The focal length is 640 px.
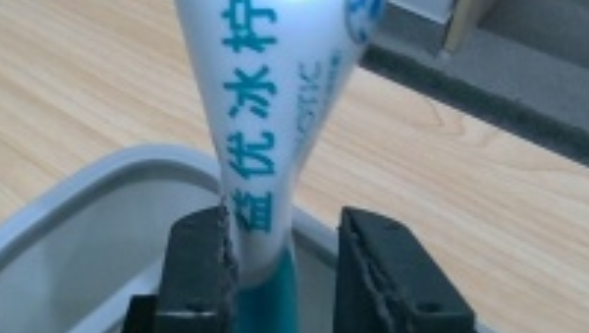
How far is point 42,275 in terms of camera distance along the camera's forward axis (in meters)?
0.161

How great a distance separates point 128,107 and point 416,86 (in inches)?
43.44

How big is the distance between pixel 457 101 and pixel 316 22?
4.392 feet

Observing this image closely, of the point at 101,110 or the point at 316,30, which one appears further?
the point at 101,110

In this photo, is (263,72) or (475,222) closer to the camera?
(263,72)

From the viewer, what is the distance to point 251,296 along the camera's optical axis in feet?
0.318

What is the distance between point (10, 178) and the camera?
1.007 ft

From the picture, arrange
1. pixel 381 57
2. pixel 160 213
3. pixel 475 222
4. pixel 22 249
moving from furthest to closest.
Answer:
pixel 381 57 → pixel 475 222 → pixel 160 213 → pixel 22 249

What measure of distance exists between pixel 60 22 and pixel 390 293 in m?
0.377

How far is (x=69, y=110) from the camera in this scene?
34.7 cm

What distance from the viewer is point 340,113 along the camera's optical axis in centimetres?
36.1

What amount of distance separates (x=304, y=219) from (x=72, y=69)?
10.30 inches

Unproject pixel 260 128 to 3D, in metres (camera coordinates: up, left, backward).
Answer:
(0.005, 0.005, -0.083)

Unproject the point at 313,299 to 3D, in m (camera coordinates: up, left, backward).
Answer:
(-0.035, -0.005, -0.167)

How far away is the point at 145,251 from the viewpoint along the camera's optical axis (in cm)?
18.3

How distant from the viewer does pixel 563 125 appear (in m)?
1.342

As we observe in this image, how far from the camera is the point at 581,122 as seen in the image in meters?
1.356

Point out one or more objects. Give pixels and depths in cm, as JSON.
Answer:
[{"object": "white oval holder", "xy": [51, 222], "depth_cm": 15.5}]
